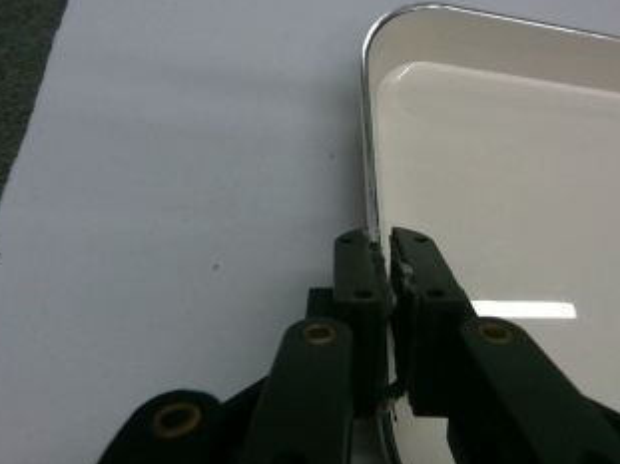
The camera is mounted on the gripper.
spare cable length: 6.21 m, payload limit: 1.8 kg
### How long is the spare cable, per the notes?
The spare cable is 6.21 m long.

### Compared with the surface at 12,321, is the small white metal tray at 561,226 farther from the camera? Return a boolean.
True

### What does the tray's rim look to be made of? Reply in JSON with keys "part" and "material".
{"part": "tray rim", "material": "metal"}

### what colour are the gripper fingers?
The gripper fingers are black.

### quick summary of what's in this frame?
A two-fingered gripper is at the edge of a shallow, round-cornered tray that sits on a plain pale surface, with a patch of darker floor or fabric in the top left corner.

